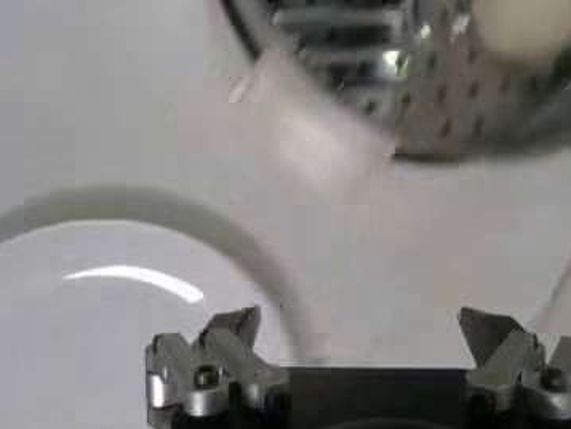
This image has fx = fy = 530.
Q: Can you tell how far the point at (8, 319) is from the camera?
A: About 43.1 centimeters.
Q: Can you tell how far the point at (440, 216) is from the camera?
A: About 49.6 centimeters.
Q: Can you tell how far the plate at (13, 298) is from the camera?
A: About 42.8 centimeters.
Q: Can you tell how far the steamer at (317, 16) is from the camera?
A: About 31.7 centimeters.
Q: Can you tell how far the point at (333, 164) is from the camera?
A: About 33.7 centimeters.
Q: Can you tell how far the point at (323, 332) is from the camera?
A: About 48.4 centimeters.
